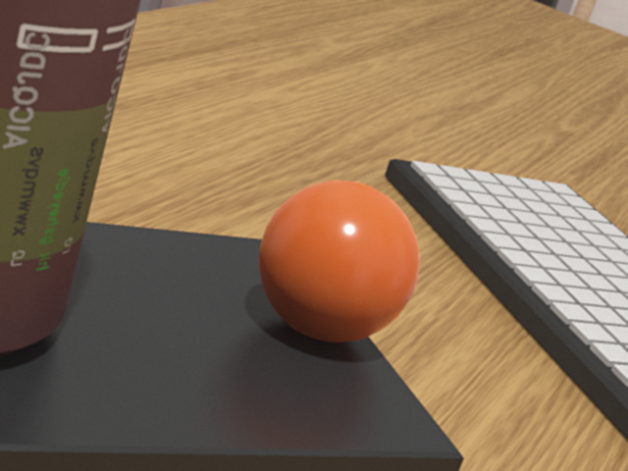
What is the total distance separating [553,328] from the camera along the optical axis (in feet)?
2.022

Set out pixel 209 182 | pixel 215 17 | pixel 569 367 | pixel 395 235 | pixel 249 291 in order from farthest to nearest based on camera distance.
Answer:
pixel 215 17
pixel 209 182
pixel 569 367
pixel 249 291
pixel 395 235

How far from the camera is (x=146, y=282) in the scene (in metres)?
0.352

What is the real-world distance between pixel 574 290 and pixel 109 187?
9.39 inches

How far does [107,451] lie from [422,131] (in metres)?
0.646

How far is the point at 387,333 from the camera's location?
589 mm

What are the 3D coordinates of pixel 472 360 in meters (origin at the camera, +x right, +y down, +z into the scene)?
(0.071, 0.056, 0.589)

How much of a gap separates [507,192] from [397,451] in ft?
1.574

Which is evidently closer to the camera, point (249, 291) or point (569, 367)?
point (249, 291)

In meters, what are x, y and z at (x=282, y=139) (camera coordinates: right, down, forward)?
(-0.019, -0.058, 0.797)

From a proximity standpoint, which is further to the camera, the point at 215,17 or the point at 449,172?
the point at 215,17

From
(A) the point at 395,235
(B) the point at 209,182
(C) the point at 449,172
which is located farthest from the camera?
(C) the point at 449,172

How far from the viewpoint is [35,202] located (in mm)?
273

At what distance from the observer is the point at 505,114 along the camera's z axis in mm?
1011

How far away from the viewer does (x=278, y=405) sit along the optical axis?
1.025ft

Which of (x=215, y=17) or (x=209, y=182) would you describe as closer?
(x=209, y=182)

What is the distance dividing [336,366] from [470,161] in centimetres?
54.6

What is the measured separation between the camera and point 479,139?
0.924 meters

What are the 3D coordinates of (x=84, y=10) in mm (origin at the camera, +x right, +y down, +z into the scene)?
(-45, -45, 259)

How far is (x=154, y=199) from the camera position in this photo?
653 millimetres

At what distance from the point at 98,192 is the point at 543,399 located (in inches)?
9.28

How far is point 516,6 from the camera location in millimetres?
1466

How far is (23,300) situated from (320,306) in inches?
3.13
